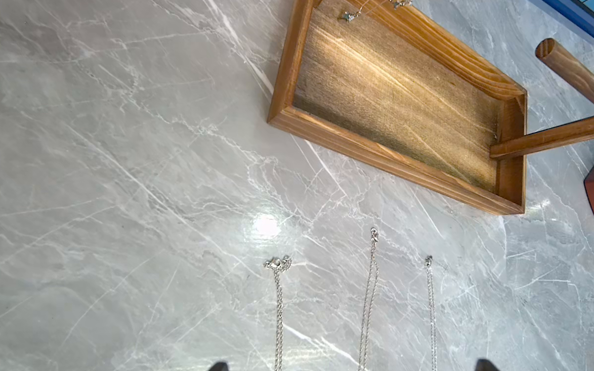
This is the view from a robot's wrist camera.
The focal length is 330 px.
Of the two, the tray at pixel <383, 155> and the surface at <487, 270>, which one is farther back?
surface at <487, 270>
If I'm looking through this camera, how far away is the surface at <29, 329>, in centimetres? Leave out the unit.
21.0
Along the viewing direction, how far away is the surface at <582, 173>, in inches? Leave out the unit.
18.7
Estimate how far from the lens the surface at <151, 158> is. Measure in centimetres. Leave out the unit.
24.4
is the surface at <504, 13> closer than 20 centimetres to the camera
no
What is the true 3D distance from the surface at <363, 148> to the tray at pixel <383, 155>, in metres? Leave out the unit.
0.019
